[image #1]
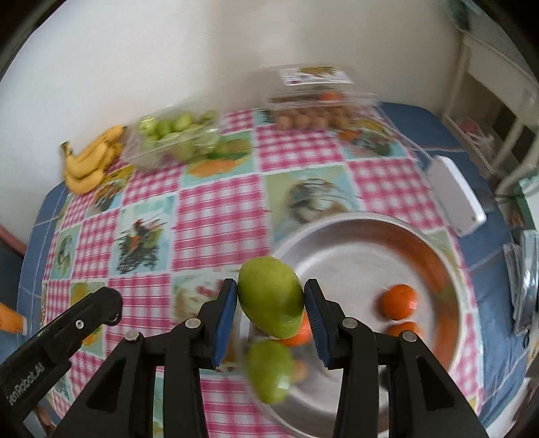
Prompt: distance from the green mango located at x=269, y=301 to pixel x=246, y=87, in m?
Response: 0.395 m

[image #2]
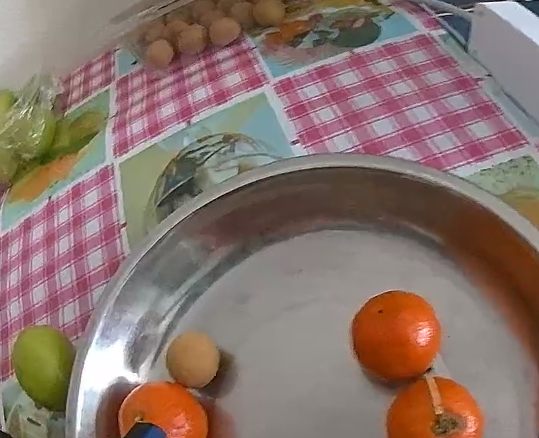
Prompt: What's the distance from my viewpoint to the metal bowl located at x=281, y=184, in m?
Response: 0.210 m

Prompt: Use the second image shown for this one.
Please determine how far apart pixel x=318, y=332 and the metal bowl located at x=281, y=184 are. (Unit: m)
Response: 0.073 m

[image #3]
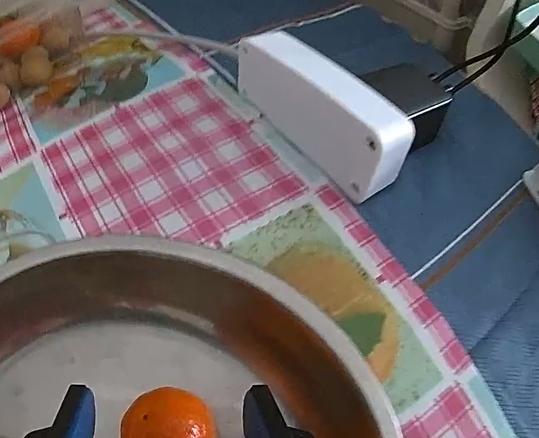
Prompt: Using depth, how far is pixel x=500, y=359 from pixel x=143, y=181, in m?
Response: 0.217 m

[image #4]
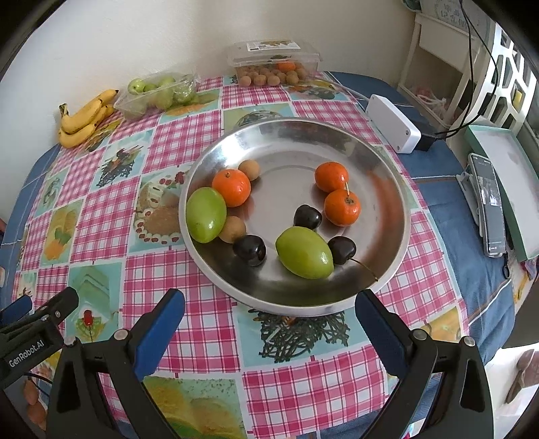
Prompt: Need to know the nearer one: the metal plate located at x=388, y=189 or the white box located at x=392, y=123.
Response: the metal plate

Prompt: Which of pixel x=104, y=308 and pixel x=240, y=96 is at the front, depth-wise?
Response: pixel x=104, y=308

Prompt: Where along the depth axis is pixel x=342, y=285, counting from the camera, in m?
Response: 0.169 m

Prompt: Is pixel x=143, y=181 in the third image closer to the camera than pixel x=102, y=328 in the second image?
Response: no

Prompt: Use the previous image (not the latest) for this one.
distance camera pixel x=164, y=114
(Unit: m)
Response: 0.256 m

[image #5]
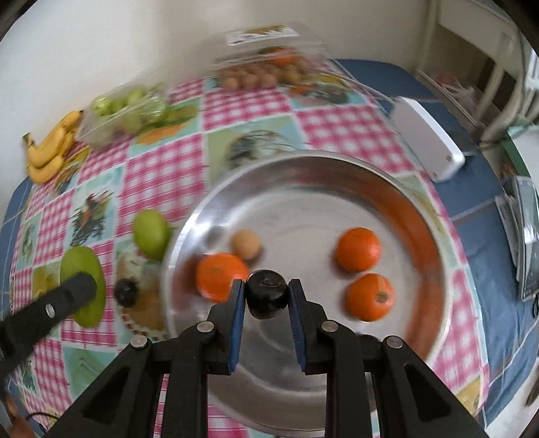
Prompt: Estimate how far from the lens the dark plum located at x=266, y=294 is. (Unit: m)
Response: 0.108 m

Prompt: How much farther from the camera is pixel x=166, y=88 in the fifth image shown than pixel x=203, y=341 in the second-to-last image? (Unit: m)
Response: 0.107 m

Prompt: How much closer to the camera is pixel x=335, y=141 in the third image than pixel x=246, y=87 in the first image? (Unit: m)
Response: 0.117 m

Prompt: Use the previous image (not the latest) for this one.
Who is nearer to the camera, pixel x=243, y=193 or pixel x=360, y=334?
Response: pixel x=360, y=334

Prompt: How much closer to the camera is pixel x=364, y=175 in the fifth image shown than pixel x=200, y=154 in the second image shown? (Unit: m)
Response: 0.096 m

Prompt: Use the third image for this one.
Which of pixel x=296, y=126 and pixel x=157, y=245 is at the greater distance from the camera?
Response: pixel x=296, y=126

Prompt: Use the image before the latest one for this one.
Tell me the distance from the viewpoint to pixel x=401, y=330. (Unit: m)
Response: 0.065 m

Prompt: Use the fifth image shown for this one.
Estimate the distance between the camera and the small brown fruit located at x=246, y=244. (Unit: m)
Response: 0.172 m

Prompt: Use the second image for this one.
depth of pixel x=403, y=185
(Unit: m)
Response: 0.190 m

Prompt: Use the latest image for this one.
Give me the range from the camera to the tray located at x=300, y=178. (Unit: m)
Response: 0.202 m

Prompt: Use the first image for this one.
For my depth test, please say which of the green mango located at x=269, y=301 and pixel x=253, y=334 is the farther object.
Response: pixel x=253, y=334

